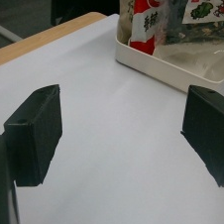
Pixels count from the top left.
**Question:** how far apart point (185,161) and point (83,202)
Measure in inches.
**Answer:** 6.3 inches.

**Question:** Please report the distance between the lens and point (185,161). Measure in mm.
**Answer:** 319 millimeters.

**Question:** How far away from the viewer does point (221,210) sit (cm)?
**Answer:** 27.6 centimeters.

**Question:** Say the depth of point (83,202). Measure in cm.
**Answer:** 25.3 centimeters.

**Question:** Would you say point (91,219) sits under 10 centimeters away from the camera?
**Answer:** No.

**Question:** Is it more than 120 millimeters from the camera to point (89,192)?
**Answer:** Yes.

